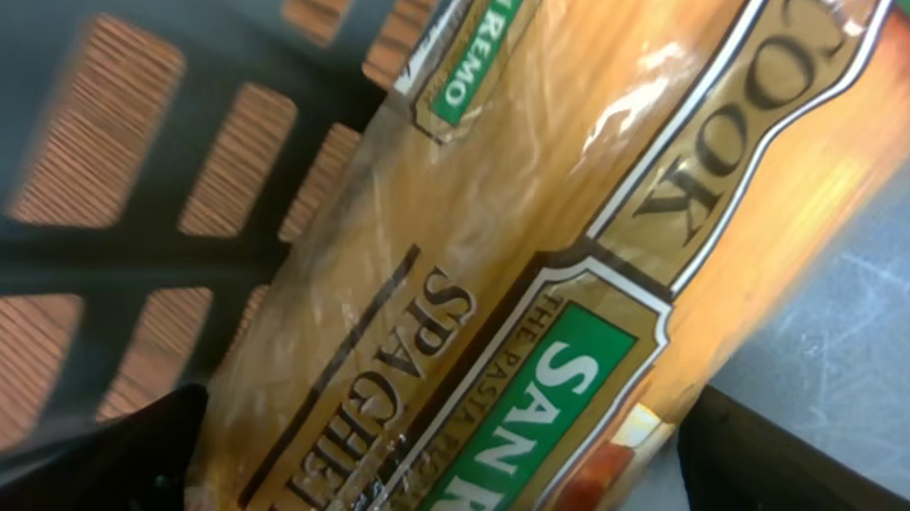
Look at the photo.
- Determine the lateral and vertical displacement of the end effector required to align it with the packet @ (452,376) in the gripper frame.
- Correction is 0.3 cm right and 2.4 cm up.
